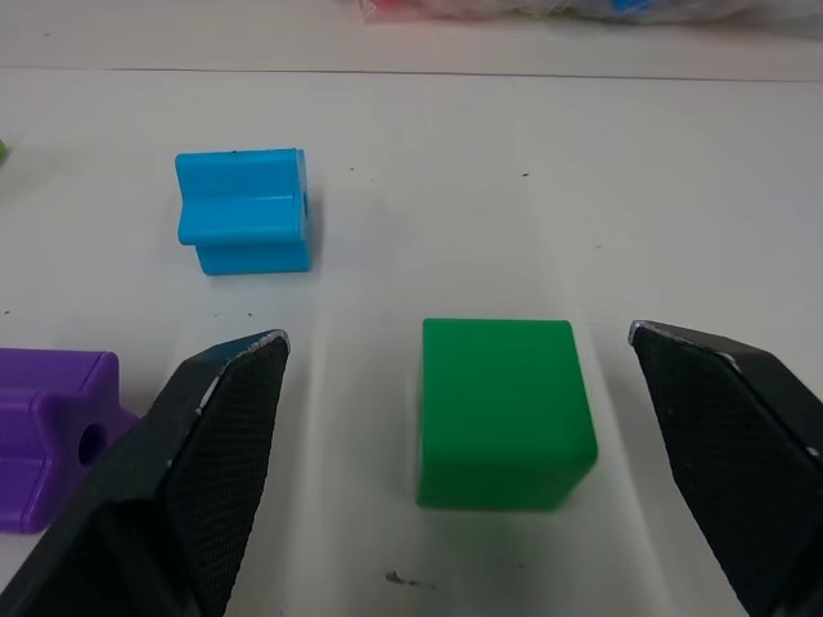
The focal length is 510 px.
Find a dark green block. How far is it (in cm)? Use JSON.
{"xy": [504, 411], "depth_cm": 8.5}
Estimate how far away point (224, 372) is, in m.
0.073
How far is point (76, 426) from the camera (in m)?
0.084
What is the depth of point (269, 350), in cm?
9.2
